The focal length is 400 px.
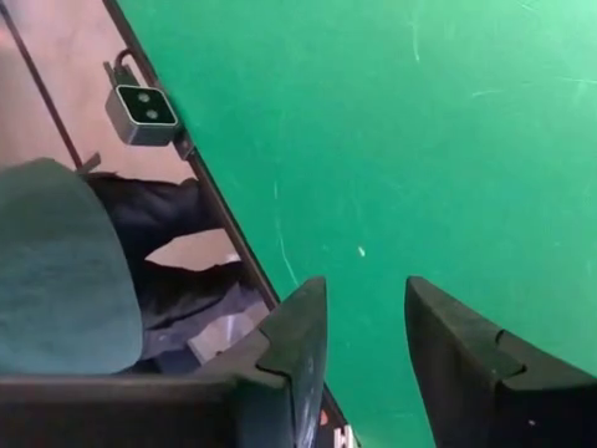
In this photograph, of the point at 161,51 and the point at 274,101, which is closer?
the point at 274,101

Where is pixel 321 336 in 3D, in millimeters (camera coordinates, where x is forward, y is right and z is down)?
(87, 5, 24)

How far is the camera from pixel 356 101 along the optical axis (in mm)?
270

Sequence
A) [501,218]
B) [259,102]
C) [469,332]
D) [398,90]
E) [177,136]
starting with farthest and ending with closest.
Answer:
[177,136] > [259,102] > [398,90] > [501,218] > [469,332]

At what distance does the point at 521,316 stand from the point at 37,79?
2647mm

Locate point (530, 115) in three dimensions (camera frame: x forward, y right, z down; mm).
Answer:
(207, 125, -59)

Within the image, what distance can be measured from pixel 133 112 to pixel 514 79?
29.2 cm

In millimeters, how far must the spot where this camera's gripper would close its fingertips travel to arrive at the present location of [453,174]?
157

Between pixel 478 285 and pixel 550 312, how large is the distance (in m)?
0.041

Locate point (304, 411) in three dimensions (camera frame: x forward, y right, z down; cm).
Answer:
(7.0, 0.1, 3.3)

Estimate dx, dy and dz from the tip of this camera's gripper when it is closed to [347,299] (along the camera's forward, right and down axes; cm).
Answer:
(18.9, 1.8, 3.7)

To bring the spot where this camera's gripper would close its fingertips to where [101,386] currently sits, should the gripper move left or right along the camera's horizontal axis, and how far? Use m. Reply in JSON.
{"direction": "left", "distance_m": 0.036}

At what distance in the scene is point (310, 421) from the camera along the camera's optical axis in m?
0.077

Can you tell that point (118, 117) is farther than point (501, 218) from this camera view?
Yes

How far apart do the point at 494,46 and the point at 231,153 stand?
0.711ft

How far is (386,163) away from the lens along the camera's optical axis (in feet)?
0.861

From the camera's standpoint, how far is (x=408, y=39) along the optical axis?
242mm

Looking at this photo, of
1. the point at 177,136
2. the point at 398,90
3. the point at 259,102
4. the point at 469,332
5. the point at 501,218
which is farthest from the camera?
the point at 177,136

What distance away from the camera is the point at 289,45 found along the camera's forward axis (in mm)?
297

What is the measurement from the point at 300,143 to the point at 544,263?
18.2 cm

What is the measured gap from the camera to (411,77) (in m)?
0.244

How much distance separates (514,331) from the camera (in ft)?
0.744

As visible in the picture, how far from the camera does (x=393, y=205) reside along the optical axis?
26.3 cm

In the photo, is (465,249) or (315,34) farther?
(315,34)

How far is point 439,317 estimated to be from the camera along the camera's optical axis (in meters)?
0.075

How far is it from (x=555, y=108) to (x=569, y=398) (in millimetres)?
207

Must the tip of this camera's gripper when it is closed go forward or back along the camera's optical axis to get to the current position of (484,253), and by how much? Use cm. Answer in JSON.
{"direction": "forward", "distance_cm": 12.3}
